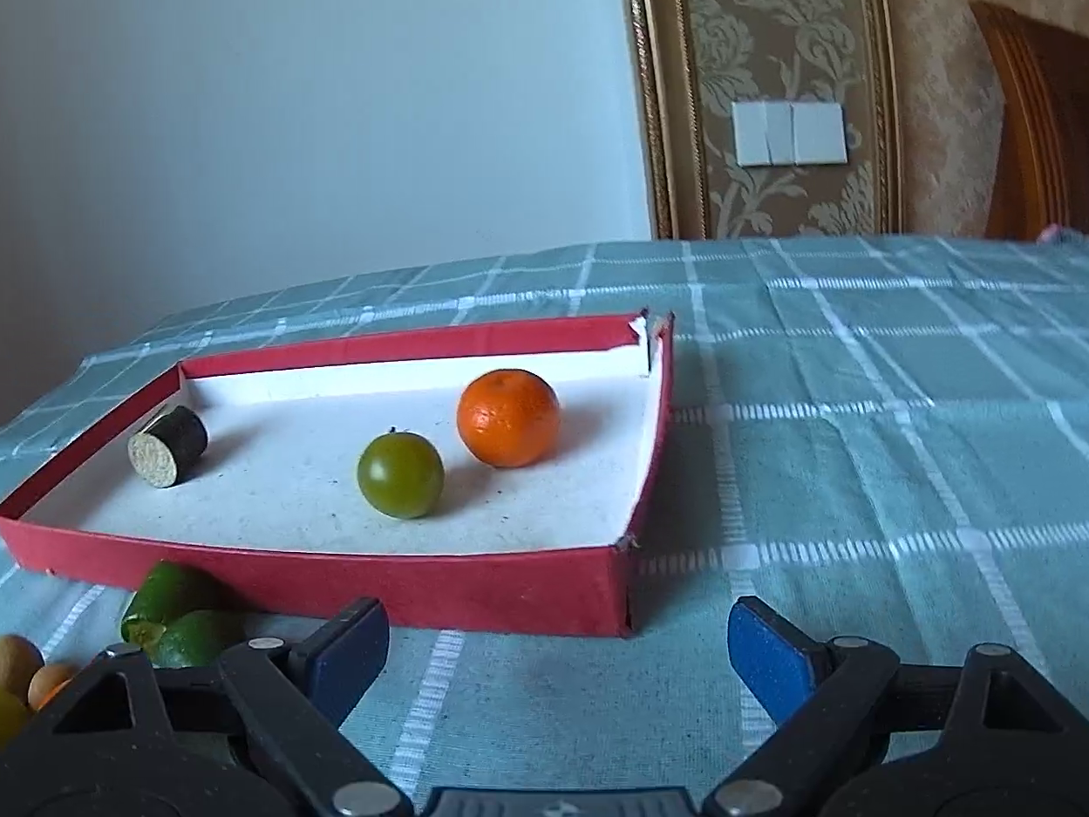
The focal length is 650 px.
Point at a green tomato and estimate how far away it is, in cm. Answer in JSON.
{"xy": [398, 470], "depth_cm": 24.6}
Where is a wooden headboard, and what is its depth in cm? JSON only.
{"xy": [1067, 135], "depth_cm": 76.4}
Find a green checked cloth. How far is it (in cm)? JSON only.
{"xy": [926, 446], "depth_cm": 25.6}
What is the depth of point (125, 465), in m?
0.334
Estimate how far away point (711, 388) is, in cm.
33.0
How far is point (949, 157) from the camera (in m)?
0.888
